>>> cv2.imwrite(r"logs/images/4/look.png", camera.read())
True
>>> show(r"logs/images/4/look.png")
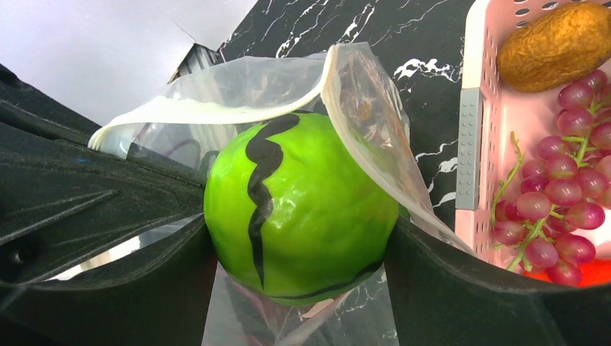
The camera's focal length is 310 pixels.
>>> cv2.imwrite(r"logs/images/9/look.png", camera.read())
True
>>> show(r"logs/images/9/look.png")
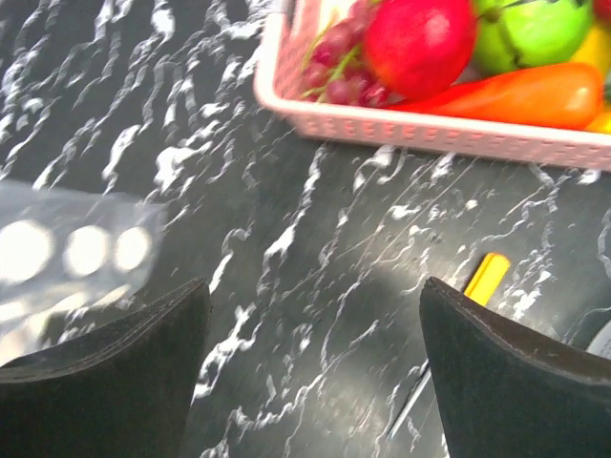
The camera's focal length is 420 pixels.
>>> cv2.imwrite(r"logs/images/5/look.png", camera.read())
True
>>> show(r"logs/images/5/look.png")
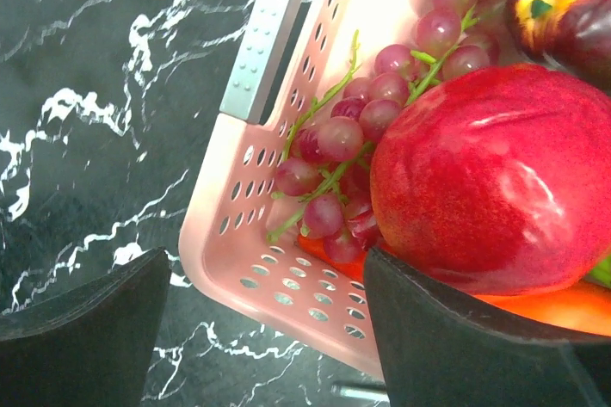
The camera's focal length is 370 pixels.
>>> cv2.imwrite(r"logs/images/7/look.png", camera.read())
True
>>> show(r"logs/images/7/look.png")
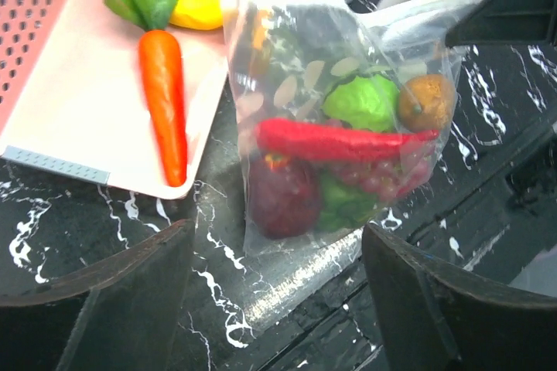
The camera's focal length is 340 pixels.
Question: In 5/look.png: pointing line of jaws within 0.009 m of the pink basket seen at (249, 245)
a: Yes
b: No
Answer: b

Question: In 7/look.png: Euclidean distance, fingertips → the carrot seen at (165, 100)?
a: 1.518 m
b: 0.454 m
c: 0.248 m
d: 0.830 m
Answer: c

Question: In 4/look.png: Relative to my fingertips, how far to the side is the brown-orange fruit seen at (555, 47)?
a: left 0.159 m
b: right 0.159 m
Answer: b

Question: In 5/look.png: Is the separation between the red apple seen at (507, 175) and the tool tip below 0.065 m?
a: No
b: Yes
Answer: a

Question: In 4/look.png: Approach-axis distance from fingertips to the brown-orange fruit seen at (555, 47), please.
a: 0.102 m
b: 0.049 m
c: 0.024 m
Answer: a

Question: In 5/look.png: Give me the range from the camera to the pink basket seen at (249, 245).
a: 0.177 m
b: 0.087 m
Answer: a

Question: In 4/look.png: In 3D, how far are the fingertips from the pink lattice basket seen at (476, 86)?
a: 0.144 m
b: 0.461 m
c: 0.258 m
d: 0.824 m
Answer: a

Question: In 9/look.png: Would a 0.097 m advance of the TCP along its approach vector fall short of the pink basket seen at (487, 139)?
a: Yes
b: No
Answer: a

